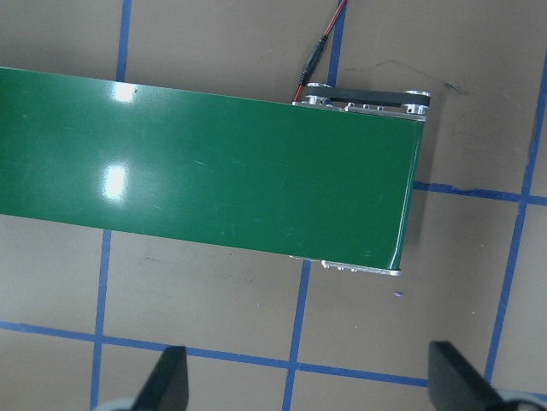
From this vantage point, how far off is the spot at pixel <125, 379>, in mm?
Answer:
497
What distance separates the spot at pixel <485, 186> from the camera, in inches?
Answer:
17.9
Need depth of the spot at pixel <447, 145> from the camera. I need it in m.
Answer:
0.450
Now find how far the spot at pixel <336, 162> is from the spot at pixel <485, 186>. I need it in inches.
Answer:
7.7
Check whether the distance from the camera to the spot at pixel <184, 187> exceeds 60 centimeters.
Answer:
No.
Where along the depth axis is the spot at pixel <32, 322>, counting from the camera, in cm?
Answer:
49.3
